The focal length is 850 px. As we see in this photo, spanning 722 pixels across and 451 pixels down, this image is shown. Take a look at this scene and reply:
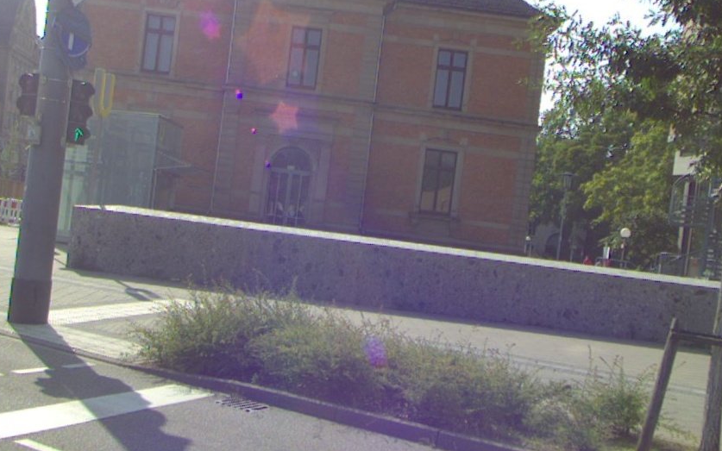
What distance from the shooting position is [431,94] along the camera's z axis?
118 feet

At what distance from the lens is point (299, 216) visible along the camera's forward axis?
35.0 m

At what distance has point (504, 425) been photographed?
7.91 meters

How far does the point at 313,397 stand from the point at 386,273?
31.7 feet

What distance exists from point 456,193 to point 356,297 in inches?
737

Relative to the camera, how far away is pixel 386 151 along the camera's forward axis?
35.8 meters

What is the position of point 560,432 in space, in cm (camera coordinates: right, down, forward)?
(171, 174, 753)

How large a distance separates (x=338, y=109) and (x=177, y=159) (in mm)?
8785

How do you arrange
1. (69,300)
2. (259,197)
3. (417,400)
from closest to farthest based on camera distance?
(417,400)
(69,300)
(259,197)

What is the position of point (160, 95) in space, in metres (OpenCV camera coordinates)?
(-8.43, -5.25, 35.14)

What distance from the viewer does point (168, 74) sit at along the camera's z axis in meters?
35.5

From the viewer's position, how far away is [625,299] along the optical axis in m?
17.5

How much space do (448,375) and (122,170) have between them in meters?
20.3

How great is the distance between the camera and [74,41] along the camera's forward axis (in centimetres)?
1090

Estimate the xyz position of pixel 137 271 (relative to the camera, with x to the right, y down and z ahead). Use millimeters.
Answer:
(-4903, 962, 18248)

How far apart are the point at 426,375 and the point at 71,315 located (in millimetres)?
6116

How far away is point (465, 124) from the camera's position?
35921 mm

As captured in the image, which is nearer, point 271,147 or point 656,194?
point 271,147

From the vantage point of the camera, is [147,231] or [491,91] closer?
[147,231]

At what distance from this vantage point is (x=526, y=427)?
789cm

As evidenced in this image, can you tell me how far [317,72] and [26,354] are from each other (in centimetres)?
2723

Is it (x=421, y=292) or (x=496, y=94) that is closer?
(x=421, y=292)

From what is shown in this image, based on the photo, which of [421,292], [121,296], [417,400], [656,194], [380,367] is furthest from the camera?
[656,194]
